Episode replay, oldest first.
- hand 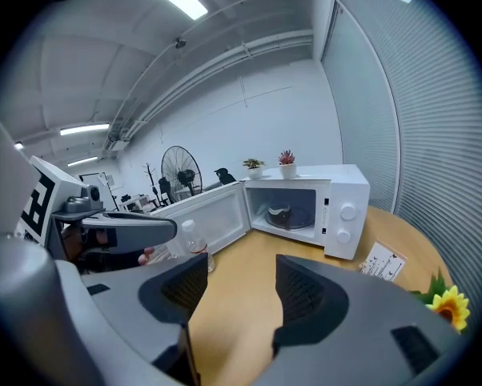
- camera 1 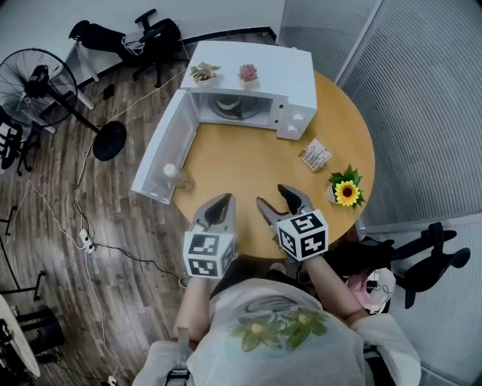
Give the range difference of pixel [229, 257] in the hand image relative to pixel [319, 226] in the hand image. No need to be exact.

0.1 m

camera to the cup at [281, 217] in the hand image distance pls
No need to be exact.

0.5 m

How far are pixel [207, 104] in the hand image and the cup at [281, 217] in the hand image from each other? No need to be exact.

2.7 m

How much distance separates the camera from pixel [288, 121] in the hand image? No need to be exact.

1.7 m

